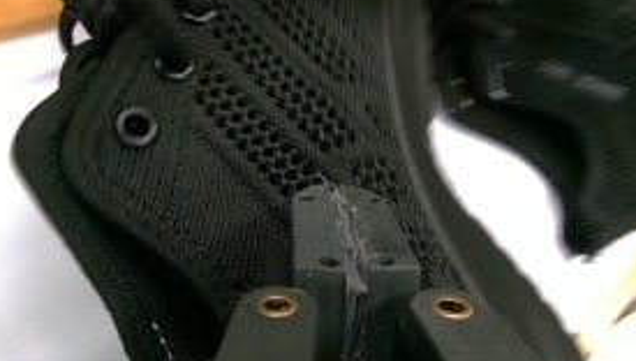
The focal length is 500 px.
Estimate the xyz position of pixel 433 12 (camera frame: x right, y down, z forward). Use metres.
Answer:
(0.067, -0.098, 0.302)

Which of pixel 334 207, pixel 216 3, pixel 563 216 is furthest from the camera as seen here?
pixel 563 216

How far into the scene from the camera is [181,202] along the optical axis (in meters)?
0.107

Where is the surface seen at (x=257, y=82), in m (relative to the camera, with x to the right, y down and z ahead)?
(-0.016, -0.025, 0.131)

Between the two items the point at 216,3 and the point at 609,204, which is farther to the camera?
the point at 609,204

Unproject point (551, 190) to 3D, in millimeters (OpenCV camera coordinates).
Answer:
(129, 6, 284)

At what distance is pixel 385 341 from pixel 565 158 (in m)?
0.235

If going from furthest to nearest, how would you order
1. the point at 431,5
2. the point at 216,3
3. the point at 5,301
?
1. the point at 431,5
2. the point at 5,301
3. the point at 216,3

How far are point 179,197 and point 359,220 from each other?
1.54 inches

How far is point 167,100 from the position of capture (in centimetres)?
11.6

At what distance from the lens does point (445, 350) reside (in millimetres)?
65

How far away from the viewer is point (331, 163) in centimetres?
13.0

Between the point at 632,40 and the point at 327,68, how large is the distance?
0.192 metres

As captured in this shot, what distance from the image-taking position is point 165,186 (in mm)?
106

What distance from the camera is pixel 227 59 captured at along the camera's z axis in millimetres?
126

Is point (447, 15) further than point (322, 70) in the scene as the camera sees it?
Yes

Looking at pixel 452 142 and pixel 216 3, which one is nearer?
pixel 216 3

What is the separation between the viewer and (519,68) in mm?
274

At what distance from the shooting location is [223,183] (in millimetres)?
114

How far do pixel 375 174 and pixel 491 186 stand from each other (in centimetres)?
15.4

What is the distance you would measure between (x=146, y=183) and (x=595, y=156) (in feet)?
0.780

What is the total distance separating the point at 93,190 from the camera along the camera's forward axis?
9.7 centimetres
